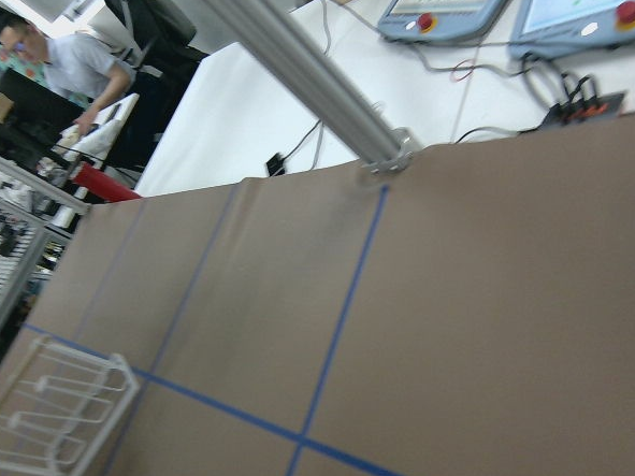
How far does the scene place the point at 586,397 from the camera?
420mm

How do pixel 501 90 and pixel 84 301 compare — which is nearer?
pixel 501 90

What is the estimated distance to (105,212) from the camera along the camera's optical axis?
4.735ft

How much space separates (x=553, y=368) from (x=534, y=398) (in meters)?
0.032

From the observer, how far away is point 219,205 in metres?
1.000

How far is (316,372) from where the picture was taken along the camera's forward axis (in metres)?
0.629

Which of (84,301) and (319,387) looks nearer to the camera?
(319,387)

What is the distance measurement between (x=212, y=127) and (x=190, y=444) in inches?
39.62

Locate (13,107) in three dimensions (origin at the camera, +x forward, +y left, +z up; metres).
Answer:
(2.084, 1.289, 0.551)

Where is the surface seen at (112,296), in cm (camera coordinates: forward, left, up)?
(114.4, 47.7, -13.5)

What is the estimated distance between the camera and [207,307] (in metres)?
0.858

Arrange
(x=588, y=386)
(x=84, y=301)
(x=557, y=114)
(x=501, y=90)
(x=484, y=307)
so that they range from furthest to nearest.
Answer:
(x=84, y=301) > (x=501, y=90) > (x=557, y=114) > (x=484, y=307) > (x=588, y=386)

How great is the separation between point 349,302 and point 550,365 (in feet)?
0.856

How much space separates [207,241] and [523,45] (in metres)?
0.641

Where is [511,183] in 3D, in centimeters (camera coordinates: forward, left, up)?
(56.7, -22.1, 6.2)

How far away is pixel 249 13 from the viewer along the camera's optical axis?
506 millimetres

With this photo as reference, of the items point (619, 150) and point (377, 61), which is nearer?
point (619, 150)

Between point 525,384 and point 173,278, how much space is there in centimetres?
71.6

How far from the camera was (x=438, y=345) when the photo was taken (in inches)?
21.02

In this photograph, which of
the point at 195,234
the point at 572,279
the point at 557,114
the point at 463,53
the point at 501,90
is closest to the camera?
the point at 572,279

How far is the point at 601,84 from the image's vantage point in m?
0.655

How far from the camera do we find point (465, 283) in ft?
1.797

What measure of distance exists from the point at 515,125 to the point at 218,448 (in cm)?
62.9
